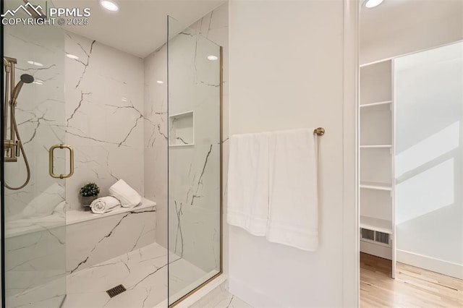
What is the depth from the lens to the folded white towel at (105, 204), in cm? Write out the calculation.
Opposite edges: (90, 209), (118, 200)
Real span across the view ≈ 31.4 cm
Span in the image = √((118 - 90)² + (209 - 200)²) = 29 px
Focal length ≈ 190 px
Distance = focal length · real span / span in the image = 190 · 31.4 / 29 = 205.7 cm
